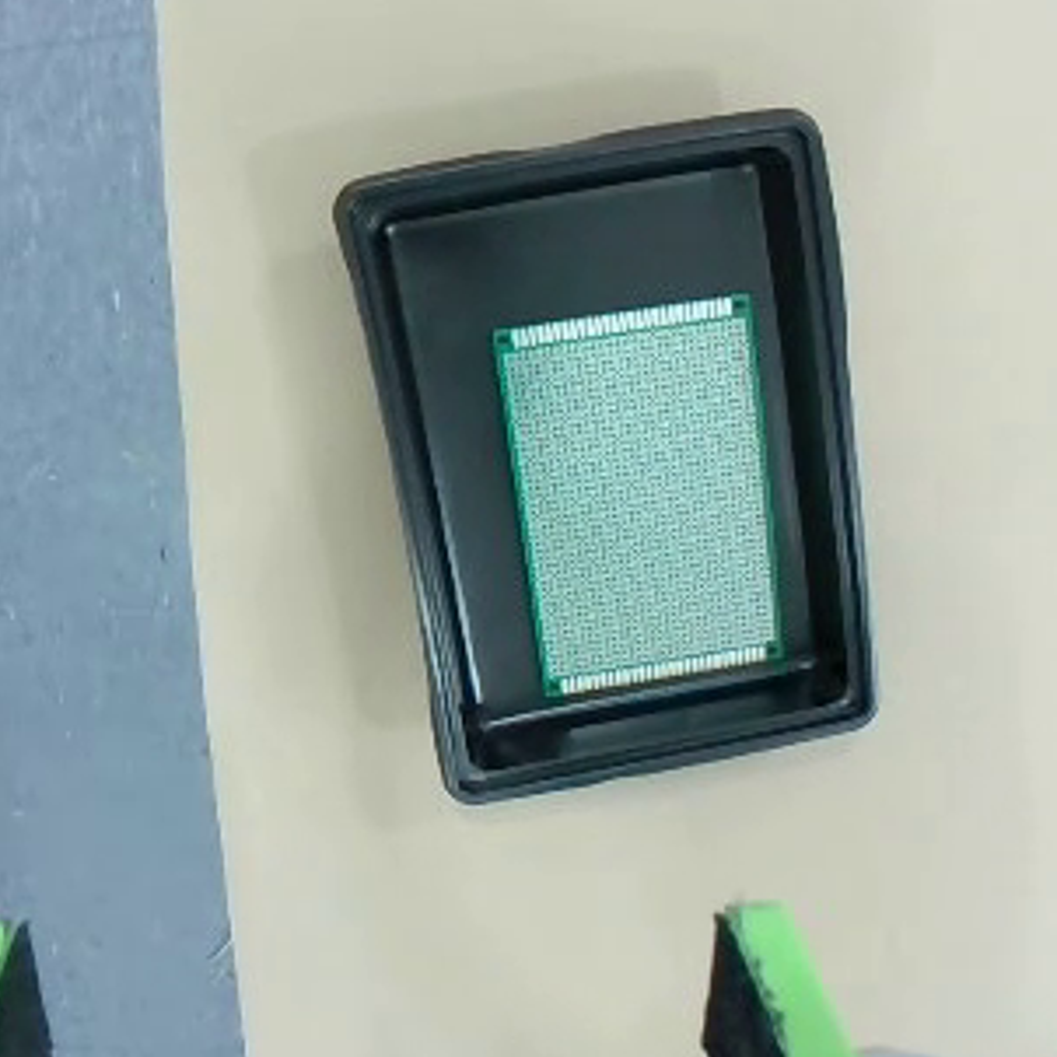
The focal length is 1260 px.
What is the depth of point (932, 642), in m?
0.400
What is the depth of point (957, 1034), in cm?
44.6
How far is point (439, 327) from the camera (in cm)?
37.0
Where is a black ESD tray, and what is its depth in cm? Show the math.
Location: (649, 218)
Opposite edges: (399, 494), (850, 408)
Apparent size = sqrt((850 - 399)**2 + (494 - 408)**2) = 459 px
True size ~ 13.4 cm
Distance = focal length * true size / apparent size = 1260 * 13.4 / 459 = 36.8 cm
